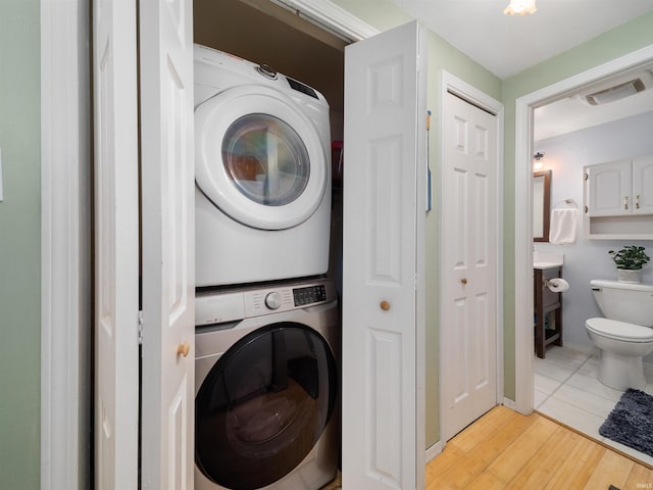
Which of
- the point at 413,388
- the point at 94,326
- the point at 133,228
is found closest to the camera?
the point at 133,228

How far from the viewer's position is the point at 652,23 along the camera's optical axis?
1.35 m

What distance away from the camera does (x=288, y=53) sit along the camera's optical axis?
171 cm

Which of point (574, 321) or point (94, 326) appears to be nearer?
point (94, 326)

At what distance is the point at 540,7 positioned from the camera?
134 centimetres

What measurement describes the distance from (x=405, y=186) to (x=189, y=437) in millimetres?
1038

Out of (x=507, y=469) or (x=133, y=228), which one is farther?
(x=507, y=469)

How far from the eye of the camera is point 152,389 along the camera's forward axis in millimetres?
469

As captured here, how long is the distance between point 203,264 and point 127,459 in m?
0.51

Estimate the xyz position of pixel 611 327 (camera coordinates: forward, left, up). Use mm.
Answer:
(2229, -2343, -675)

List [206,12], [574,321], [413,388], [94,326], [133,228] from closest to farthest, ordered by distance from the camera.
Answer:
[133,228] → [94,326] → [413,388] → [206,12] → [574,321]

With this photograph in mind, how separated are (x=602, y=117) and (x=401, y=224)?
3.08 metres

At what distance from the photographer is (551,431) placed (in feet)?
5.48

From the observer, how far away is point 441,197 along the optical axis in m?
1.54

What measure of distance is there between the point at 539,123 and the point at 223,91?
10.5 feet

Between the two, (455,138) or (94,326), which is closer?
(94,326)

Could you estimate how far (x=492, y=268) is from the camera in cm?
187

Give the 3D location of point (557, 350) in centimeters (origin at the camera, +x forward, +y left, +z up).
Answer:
(288, -246, -112)

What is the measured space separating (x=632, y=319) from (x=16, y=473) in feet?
12.5

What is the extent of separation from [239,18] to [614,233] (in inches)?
145

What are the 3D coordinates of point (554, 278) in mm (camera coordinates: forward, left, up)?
(2891, -2430, -353)

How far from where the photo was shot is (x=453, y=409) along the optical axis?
1.63 meters

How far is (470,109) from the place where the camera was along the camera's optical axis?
1.73 meters
